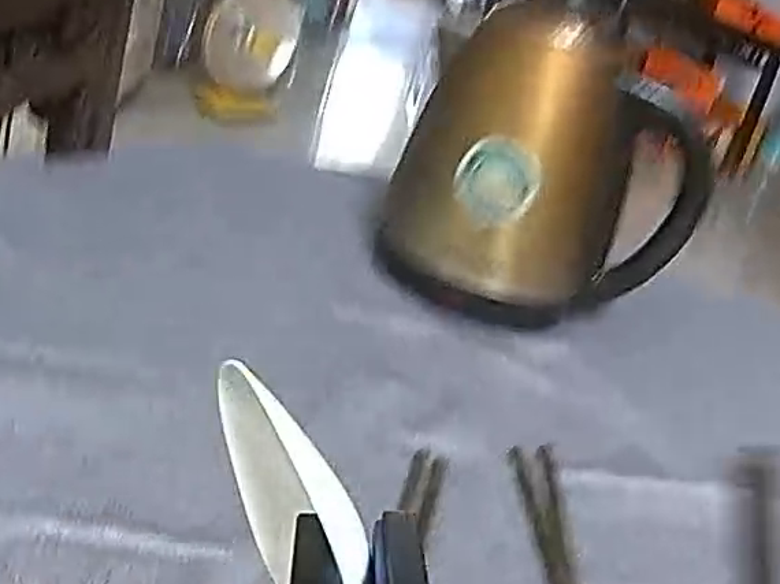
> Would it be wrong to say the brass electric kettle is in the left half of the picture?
yes
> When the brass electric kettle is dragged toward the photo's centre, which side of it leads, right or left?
left
